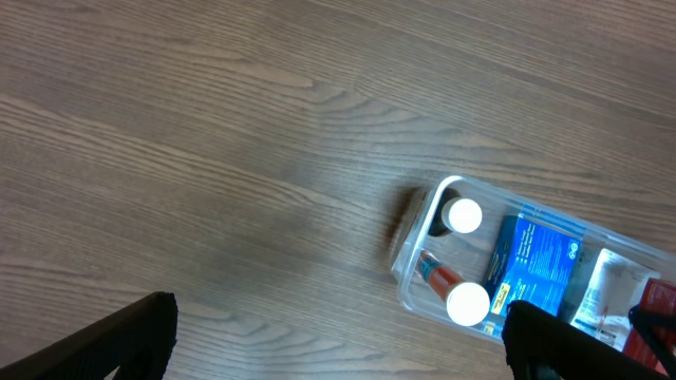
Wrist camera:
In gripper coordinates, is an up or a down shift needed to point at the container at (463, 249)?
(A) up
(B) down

(B)

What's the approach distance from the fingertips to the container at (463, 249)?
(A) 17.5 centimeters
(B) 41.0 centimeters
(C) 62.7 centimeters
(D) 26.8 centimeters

(D)

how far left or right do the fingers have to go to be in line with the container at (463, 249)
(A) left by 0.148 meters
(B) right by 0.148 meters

(B)

